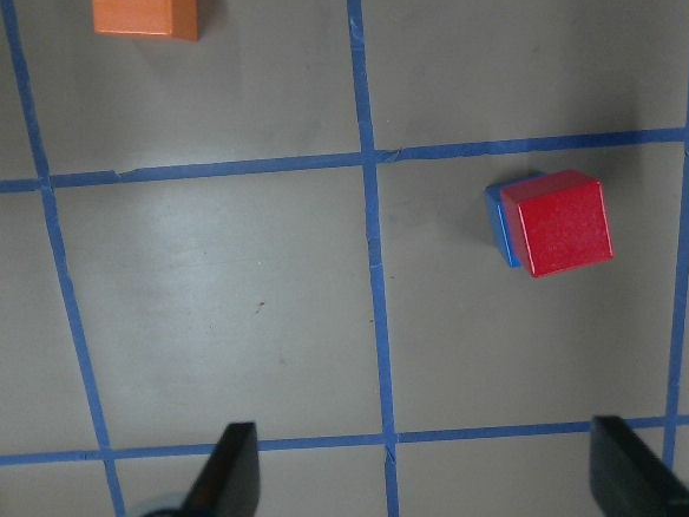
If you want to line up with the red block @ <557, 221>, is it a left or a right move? right
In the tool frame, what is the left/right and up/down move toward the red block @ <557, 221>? right 9.3 cm, up 4.6 cm
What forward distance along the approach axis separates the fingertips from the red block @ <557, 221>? 17.2 cm
